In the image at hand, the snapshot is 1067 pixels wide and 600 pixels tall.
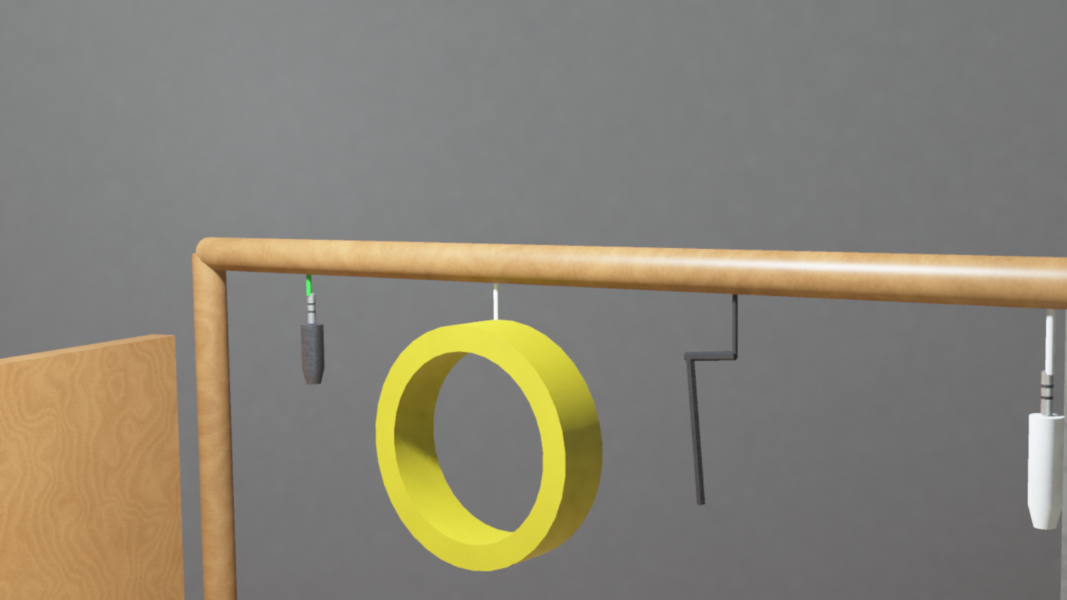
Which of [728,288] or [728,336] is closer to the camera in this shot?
[728,288]

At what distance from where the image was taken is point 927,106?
3.721 metres

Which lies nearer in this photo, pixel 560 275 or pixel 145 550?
pixel 560 275

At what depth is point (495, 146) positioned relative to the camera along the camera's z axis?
11.643 ft

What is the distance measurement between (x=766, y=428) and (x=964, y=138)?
931 mm

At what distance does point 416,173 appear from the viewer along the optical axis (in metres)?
3.523

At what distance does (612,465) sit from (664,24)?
1141mm

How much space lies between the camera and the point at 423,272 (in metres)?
0.580

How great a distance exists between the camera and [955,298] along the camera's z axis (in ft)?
1.441

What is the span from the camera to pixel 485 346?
0.538m

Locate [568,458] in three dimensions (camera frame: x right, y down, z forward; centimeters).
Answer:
(1.3, 5.9, 52.1)

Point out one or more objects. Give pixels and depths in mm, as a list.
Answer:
- plug (1046,460): 427 mm

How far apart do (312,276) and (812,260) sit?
10.177 feet

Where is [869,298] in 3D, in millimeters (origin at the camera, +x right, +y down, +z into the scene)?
(109, 0, 460)

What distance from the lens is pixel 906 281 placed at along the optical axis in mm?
446

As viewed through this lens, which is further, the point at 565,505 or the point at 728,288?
the point at 565,505

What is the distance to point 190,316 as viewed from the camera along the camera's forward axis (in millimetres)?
3465

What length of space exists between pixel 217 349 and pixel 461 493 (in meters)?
2.973
